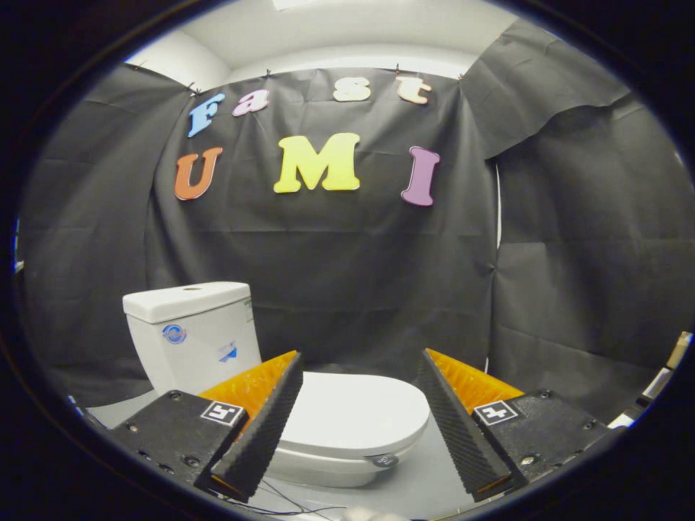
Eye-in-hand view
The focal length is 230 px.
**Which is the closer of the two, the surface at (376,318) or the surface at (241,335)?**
The surface at (241,335).

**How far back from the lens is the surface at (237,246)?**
It's 41.1 inches away.

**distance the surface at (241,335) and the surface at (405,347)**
~33.8 inches

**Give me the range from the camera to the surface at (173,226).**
Estimated at 39.1 inches.

